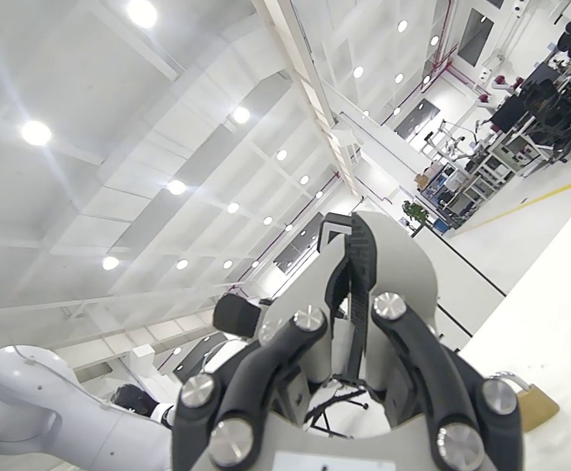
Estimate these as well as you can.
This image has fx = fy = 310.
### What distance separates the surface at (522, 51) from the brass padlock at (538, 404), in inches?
287 in.

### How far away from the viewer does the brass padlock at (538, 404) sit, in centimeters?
26 cm.

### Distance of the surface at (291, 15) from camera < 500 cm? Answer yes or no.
Yes.

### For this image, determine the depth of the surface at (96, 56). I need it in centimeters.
297 cm.

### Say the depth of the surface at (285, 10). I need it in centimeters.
309 cm.

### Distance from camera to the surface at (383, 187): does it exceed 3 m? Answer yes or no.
Yes.

